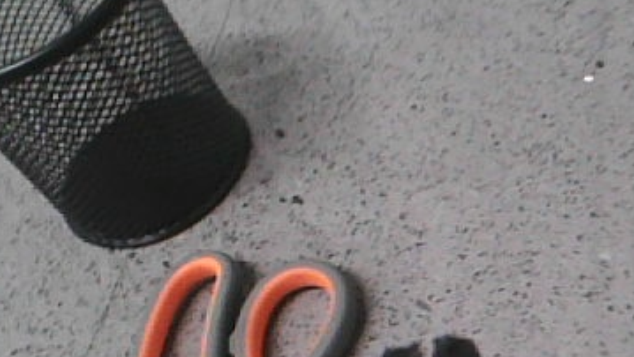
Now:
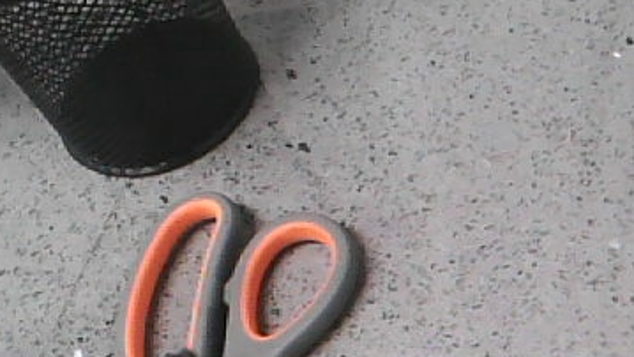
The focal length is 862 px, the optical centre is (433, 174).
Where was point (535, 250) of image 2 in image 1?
[529, 270]
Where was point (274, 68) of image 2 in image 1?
[263, 129]
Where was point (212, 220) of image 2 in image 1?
[213, 277]
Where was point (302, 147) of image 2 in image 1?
[296, 200]
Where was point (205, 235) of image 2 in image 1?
[208, 294]
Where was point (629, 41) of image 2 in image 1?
[599, 64]
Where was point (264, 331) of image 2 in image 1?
out of view
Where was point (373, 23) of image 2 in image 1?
[355, 78]
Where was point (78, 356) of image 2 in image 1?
out of view
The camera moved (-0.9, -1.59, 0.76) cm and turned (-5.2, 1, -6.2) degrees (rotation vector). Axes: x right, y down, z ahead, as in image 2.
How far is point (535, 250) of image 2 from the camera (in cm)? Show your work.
In image 1: (529, 270)
Lens distortion: small
With the camera's turn undone = (529, 270) rotated by (5.2, -1, 6.2) degrees = (507, 200)
Shift in y = 200 - 250 = -50 px
Pixels from centre = 200 - 174 = 26 px
Depth = (focal length * move down - pixels from centre * move ahead) / shift = (862 * (-1.59) - 26 * 0.76) / (-50) = (-1370.58 - 19.76) / (-50) = -1390.34 / (-50) = 27.8 cm
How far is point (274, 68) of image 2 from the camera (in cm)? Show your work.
In image 1: (263, 129)
Lens distortion: small
With the camera's turn undone = (263, 129) rotated by (5.2, -1, 6.2) degrees = (256, 31)
Shift in y = 31 - 68 = -37 px
Pixels from centre = 31 - 174 = -143 px
Depth = (focal length * move down - pixels from centre * move ahead) / shift = (862 * (-1.59) - (-143) * 0.76) / (-37) = (-1370.58 - (-108.68)) / (-37) = -1261.9 / (-37) = 34.1 cm
